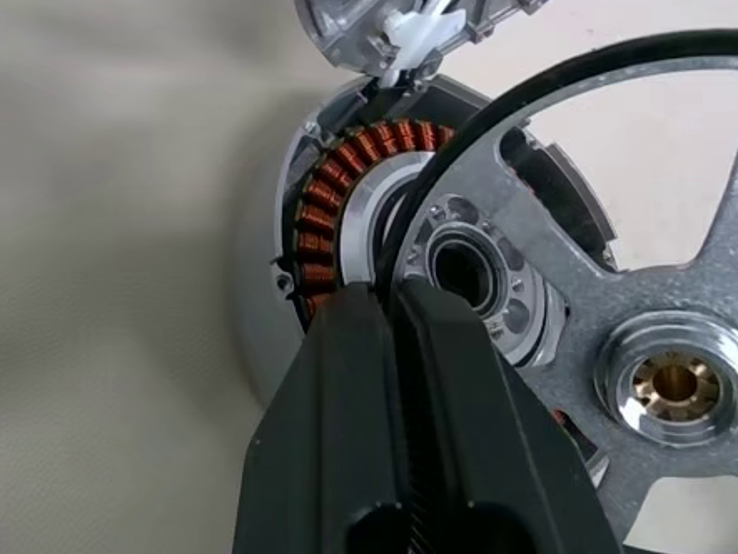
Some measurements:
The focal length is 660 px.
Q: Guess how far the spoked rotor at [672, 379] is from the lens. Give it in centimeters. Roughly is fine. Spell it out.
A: nine centimetres
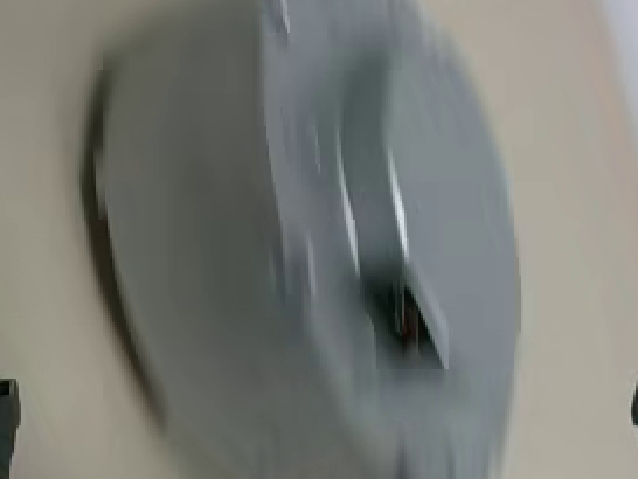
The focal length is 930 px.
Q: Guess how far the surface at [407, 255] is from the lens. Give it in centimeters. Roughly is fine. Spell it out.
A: eleven centimetres
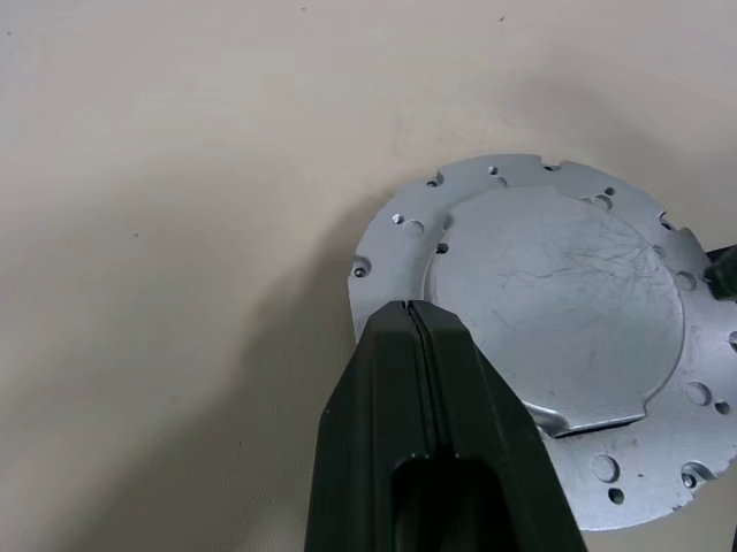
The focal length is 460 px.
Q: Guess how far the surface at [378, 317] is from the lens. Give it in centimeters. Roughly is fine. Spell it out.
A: nine centimetres
